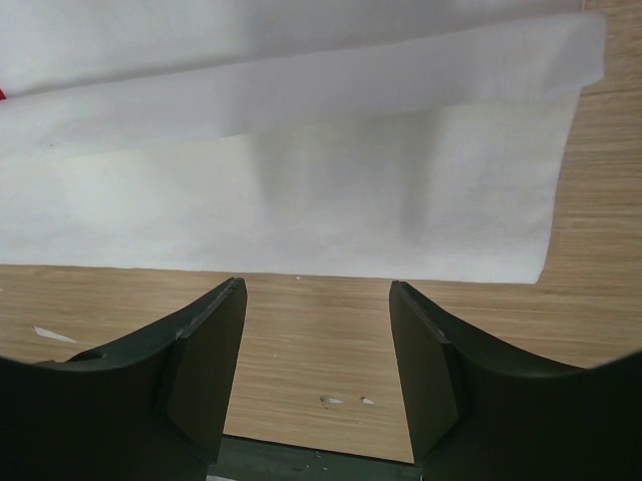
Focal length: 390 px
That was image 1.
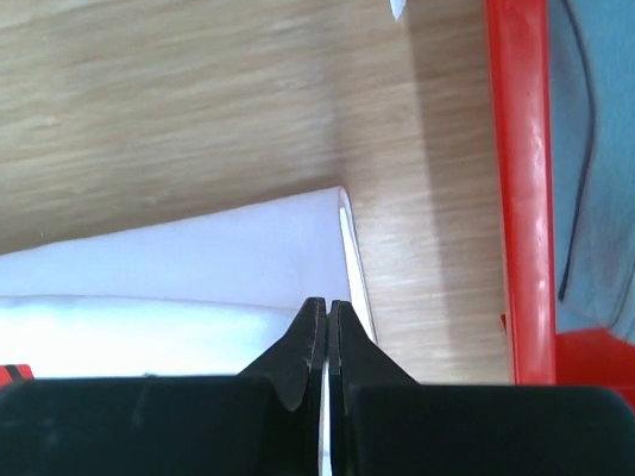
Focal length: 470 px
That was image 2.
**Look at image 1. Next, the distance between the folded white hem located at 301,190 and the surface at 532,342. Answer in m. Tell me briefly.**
About 0.148 meters, straight-line.

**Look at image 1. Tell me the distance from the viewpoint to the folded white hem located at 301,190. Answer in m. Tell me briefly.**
Roughly 0.172 meters.

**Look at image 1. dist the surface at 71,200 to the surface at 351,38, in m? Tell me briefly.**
Just about 0.168 meters.

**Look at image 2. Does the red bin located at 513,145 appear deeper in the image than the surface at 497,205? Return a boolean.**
False

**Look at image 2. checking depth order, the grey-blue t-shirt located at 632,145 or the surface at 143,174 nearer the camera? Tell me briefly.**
Should be the grey-blue t-shirt located at 632,145.

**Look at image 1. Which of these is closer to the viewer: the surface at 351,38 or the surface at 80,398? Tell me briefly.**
Should be the surface at 80,398.

